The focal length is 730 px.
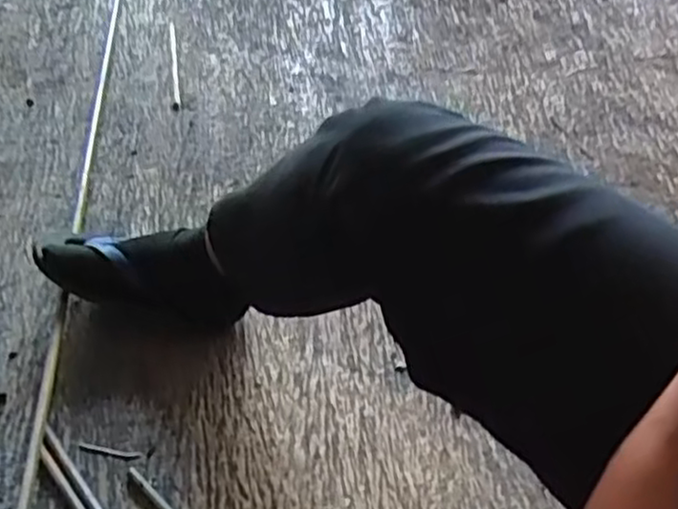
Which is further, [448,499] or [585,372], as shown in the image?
[448,499]

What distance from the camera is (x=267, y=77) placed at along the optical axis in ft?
3.962

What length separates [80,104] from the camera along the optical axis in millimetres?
1137

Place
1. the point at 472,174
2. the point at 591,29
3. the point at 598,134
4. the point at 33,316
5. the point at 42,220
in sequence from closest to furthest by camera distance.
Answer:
the point at 472,174 < the point at 33,316 < the point at 42,220 < the point at 598,134 < the point at 591,29

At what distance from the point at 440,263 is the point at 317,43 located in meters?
0.901

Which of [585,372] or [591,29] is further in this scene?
[591,29]

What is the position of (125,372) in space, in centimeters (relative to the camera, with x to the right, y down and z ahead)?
(-24.9, 13.8, 83.9)

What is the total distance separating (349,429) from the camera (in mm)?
801

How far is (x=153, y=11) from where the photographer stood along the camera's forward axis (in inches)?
52.25

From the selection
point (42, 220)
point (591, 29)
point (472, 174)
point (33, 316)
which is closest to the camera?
point (472, 174)

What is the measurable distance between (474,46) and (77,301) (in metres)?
0.796

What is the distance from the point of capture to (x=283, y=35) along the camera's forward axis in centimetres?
129.7

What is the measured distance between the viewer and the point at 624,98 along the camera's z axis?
1206 mm

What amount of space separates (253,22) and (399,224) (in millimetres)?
944

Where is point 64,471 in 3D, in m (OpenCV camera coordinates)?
(-0.289, 0.228, 0.751)

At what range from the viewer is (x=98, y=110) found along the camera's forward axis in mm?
1130

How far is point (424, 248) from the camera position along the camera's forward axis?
0.459m

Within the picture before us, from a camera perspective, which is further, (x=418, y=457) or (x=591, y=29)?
(x=591, y=29)

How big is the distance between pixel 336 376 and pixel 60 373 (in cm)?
31.5

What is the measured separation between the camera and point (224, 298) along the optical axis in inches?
32.79

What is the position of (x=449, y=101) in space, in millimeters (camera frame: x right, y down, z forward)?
(176, -242, 1187)

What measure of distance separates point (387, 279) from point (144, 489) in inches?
16.63

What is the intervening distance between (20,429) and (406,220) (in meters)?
0.560
